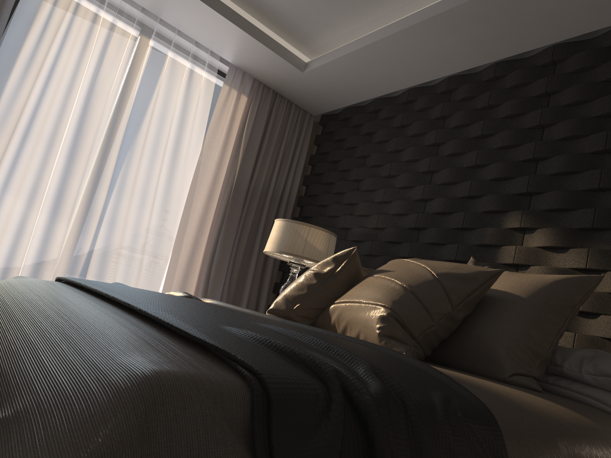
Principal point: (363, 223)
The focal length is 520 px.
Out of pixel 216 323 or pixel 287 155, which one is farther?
pixel 287 155

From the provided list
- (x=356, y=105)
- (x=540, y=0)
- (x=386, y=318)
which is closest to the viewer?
(x=386, y=318)

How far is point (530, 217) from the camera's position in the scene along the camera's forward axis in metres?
2.76

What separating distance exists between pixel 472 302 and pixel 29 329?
1.39 metres

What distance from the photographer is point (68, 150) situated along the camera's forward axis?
350 cm

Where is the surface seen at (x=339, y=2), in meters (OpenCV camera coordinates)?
(-0.15, -1.45, 3.42)

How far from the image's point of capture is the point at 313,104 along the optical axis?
15.4 ft

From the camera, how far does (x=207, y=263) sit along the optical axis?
13.4 ft

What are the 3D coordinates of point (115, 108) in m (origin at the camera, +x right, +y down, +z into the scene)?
(-1.74, -0.81, 3.70)

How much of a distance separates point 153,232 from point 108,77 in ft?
3.72

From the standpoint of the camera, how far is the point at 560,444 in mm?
1220

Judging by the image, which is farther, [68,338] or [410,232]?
[410,232]

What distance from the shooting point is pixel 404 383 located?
1.02 m

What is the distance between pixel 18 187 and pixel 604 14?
138 inches

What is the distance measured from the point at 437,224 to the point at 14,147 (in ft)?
8.82

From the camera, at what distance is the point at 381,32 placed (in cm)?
341

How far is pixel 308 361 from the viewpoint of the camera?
2.87 ft

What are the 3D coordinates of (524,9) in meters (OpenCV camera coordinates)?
(0.85, -1.13, 2.78)

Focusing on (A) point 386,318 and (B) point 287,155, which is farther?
(B) point 287,155

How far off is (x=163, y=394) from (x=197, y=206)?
3.65 meters

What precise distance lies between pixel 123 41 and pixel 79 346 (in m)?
3.43

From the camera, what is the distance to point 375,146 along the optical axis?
409 centimetres

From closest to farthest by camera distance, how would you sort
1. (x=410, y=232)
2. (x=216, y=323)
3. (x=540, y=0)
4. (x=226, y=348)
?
(x=226, y=348)
(x=216, y=323)
(x=540, y=0)
(x=410, y=232)
